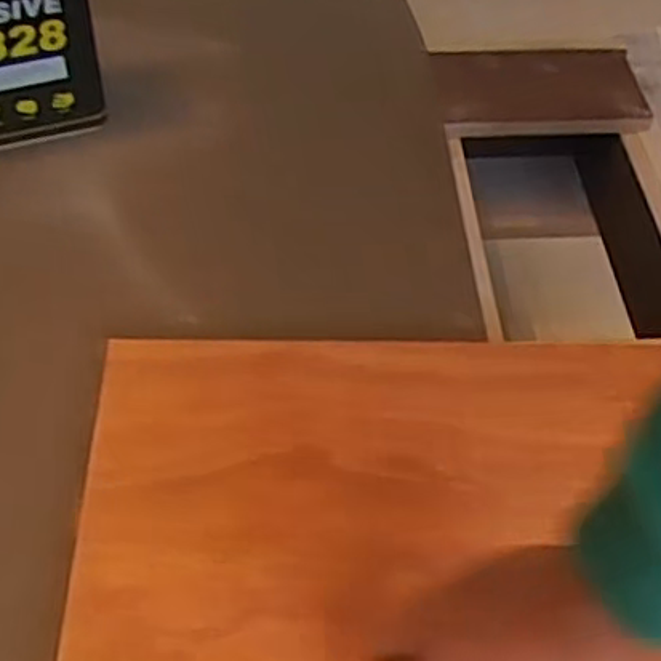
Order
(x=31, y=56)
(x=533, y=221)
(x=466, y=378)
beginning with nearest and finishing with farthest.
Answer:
(x=466, y=378), (x=31, y=56), (x=533, y=221)

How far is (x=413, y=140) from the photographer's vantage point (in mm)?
868

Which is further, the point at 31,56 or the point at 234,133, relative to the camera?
the point at 234,133

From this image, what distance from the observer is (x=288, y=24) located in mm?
1080

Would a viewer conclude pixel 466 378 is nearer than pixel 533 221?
Yes

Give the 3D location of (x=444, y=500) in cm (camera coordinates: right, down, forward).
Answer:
(7.5, 11.1, 60.0)

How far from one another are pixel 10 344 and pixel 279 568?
0.27 meters

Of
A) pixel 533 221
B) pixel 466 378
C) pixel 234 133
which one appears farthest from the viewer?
pixel 533 221

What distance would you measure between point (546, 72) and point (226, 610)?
0.62 meters

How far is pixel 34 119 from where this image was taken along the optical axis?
0.79 m

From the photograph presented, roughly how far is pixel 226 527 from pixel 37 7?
449mm

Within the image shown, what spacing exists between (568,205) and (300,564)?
0.59m

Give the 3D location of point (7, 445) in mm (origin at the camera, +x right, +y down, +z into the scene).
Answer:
(-228, 80, 637)

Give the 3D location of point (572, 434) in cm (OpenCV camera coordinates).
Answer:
(16.9, 7.2, 63.4)

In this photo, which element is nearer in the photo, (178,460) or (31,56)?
(178,460)

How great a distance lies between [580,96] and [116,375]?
52.7 cm

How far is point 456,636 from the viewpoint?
42.4 centimetres

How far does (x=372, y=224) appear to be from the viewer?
89.8 centimetres

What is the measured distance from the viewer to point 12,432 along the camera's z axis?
64.2cm

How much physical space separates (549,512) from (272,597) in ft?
0.62

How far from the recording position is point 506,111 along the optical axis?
85.8 centimetres

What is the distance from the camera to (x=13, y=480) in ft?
2.06

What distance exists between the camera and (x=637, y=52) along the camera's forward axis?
1.41 m
